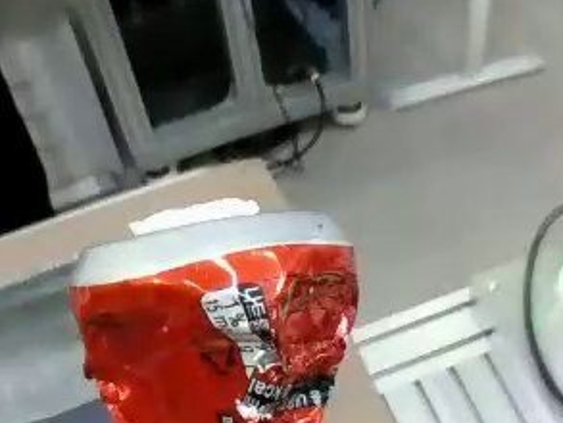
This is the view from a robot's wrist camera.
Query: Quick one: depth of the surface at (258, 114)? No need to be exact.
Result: 5 feet
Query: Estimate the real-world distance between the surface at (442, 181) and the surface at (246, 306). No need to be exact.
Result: 5 feet
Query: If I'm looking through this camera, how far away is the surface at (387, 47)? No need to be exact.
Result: 6 feet
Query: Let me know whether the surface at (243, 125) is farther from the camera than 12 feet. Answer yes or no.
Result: no
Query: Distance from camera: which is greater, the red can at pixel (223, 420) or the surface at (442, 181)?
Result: the surface at (442, 181)
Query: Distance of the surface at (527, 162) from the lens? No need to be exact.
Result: 5 feet
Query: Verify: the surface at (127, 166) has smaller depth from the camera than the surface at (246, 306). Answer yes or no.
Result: no
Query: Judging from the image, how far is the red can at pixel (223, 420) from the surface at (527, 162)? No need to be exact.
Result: 5 feet
